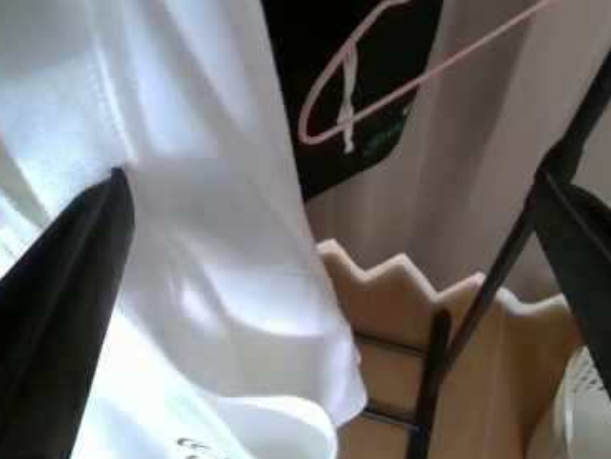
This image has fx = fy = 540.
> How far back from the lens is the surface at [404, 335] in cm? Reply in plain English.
In camera coordinates, the surface at [404, 335] has a depth of 130.2 centimetres.
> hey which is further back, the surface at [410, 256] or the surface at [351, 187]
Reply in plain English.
Comparing the surface at [351, 187] and the surface at [410, 256], the more distant object is the surface at [410, 256].
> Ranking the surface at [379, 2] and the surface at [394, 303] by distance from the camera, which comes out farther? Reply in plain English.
Between the surface at [379, 2] and the surface at [394, 303], the one lying at greater depth is the surface at [394, 303].
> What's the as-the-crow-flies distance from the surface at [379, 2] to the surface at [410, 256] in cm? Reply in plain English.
The real-world distance between the surface at [379, 2] and the surface at [410, 256] is approximately 87.4 centimetres.
